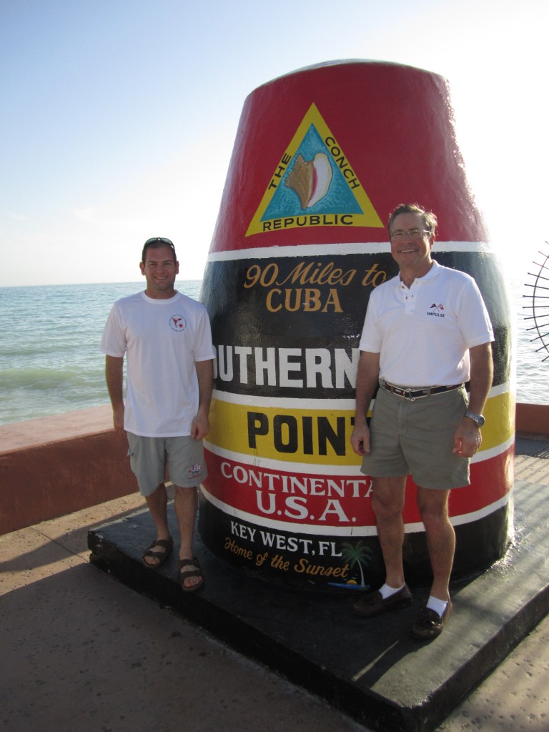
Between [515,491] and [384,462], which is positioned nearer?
[384,462]

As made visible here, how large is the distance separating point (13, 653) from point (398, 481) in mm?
2167

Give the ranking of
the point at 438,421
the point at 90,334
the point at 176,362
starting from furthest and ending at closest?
the point at 90,334, the point at 176,362, the point at 438,421

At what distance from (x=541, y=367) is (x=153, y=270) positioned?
17907 mm

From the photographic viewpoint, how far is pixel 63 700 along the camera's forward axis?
2.68m

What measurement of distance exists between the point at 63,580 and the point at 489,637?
2.63 metres

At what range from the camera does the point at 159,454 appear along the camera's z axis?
3359 millimetres

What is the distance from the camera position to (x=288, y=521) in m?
3.21

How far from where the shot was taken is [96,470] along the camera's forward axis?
5.05 meters

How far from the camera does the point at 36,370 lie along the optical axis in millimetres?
19578

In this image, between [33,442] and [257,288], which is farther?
[33,442]

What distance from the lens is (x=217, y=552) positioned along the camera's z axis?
11.9 ft

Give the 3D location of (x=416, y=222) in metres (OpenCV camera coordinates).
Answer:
(0.61, -0.62, 2.54)

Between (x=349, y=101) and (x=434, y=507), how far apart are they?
83.1 inches

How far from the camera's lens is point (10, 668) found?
293cm

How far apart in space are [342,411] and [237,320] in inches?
31.5

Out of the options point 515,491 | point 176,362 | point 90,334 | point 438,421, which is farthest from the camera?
point 90,334

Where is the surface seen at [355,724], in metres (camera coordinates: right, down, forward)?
(0.34, 1.48, 2.44)

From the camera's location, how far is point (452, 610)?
2.89 m

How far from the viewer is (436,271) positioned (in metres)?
2.57

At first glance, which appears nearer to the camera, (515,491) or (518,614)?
(518,614)

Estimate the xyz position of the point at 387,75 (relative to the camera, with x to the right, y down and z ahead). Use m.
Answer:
(0.61, -1.56, 3.17)

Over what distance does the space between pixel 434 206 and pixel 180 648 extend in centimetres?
264
